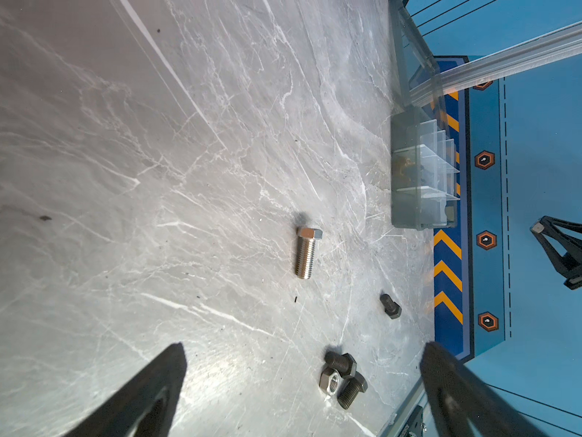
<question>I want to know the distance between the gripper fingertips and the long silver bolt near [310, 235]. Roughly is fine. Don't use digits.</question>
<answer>sixteen centimetres</answer>
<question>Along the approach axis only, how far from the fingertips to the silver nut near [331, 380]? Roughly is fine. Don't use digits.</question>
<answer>twelve centimetres</answer>
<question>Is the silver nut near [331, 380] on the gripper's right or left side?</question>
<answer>right</answer>
